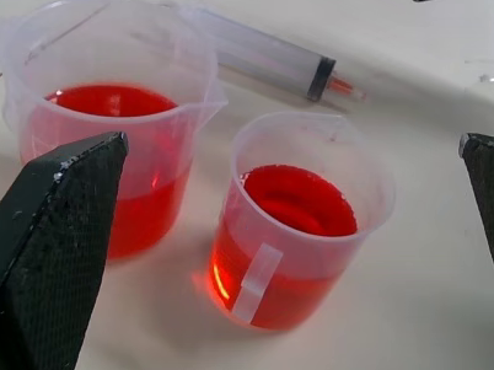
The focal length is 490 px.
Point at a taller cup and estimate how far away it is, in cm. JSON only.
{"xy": [127, 49], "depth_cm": 26.8}
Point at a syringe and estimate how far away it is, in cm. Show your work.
Location: (250, 51)
Edges: (263, 80), (278, 40)
Span in the image = sqrt((278 - 263)**2 + (80 - 40)**2) = 43 px
Actual span ~ 3.5 cm
Depth = focal length * actual span / span in the image = 490 * 3.5 / 43 = 39.9 cm
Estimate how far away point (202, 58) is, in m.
0.248
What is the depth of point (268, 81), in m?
0.397
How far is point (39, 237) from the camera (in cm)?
6.3
